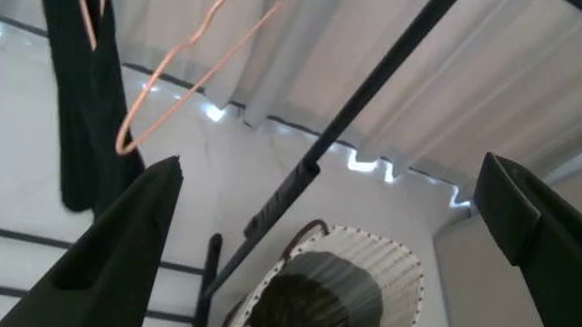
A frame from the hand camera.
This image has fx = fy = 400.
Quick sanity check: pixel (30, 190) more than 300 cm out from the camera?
no
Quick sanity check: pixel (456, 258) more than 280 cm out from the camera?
no
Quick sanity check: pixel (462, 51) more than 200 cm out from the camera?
no
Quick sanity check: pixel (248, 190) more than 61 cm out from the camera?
yes
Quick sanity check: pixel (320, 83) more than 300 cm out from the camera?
no
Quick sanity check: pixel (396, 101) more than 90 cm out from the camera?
yes
